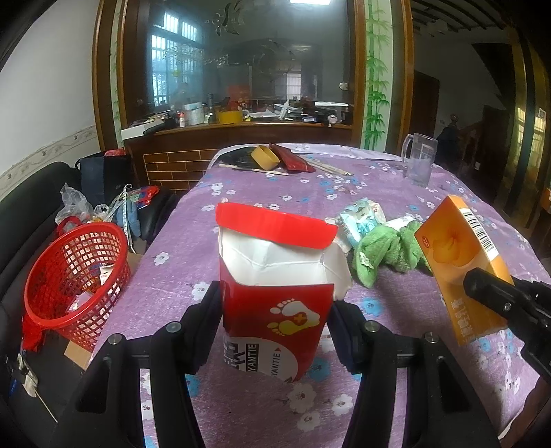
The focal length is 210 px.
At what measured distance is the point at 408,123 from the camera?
30.47 inches

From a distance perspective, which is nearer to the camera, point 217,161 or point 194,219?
point 194,219

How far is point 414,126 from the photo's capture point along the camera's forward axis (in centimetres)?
328.1

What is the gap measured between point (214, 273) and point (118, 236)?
0.16m

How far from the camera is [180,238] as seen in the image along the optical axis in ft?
0.98

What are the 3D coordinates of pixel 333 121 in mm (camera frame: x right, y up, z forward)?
(243, 448, 767)

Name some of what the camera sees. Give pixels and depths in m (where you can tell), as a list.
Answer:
- pale crumpled wrapper (361, 221): 0.269 m
- orange carton (465, 268)
- red carton (275, 293): 0.082 m
- red mesh basket (74, 272)

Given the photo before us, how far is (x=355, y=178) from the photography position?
508 mm

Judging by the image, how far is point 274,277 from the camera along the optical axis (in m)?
0.08

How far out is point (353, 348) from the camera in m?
0.07

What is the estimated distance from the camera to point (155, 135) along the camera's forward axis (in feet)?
2.90

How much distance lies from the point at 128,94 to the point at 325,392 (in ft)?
4.67

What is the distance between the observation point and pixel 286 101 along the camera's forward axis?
811mm

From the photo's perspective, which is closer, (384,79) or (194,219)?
(194,219)

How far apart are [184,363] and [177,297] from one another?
17.0 centimetres

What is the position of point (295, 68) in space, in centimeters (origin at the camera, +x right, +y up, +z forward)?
(10.3, 78.9, 80.5)

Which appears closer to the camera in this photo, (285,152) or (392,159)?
(285,152)

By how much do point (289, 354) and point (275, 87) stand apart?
3.565 feet
